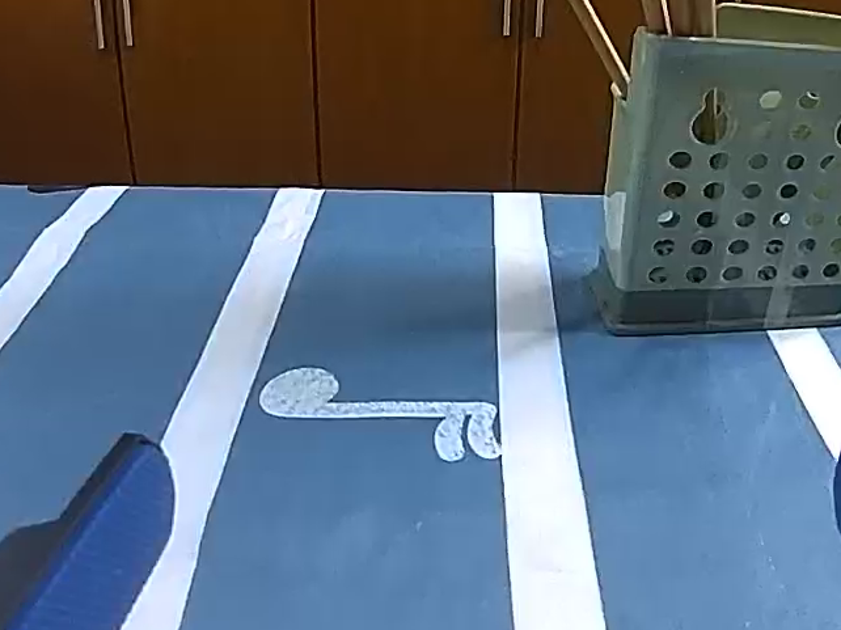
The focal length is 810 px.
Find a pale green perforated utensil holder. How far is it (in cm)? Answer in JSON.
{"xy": [753, 143], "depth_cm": 33.3}
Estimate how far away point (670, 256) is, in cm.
36.0
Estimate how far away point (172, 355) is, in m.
0.34
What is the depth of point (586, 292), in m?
0.41
